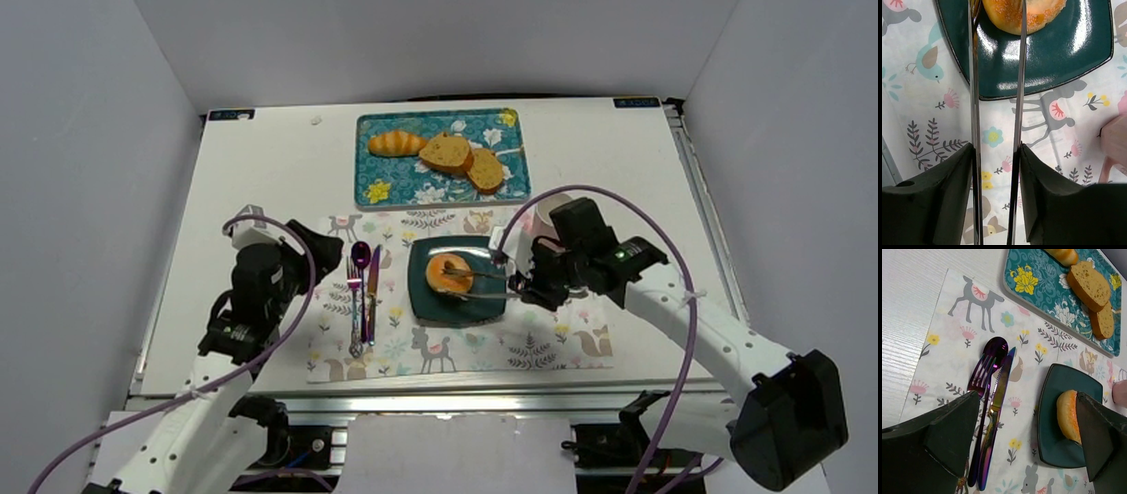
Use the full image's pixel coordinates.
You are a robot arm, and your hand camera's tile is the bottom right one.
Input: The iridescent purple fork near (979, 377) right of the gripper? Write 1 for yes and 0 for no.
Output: 0
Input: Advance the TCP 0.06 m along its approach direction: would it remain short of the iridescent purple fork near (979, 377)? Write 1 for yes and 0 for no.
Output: 1
